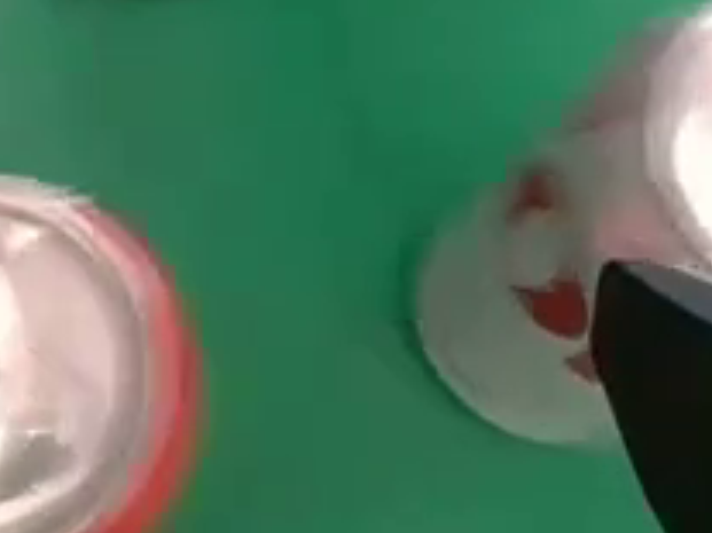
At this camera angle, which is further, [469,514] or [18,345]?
[469,514]

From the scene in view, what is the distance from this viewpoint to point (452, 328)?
260 millimetres

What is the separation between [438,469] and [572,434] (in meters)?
0.03

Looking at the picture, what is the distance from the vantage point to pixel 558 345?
216 mm

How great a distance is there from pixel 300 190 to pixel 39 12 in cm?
8.7

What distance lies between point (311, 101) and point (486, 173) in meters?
0.05

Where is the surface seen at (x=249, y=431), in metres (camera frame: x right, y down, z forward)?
(-0.027, 0.040, 0.278)

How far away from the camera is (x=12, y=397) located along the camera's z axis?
15.3 cm

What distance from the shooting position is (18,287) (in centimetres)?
15.7

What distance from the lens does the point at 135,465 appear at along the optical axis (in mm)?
156

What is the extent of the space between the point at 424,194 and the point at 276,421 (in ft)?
0.23

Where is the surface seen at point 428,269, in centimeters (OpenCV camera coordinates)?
(1.6, 0.0, 27.8)

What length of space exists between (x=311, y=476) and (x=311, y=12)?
124 millimetres

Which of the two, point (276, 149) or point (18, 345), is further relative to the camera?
point (276, 149)

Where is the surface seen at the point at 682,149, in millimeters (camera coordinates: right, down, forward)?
(48, -18, 181)

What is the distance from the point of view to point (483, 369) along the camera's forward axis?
0.26 metres

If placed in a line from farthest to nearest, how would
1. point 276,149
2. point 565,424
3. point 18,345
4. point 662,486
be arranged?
1. point 276,149
2. point 565,424
3. point 18,345
4. point 662,486

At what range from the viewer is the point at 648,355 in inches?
4.21

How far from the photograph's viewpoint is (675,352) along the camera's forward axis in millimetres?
102

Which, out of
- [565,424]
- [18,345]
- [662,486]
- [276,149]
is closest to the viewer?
[662,486]

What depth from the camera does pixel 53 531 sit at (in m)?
0.15

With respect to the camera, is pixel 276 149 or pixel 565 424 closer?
pixel 565 424

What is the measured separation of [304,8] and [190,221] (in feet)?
0.23
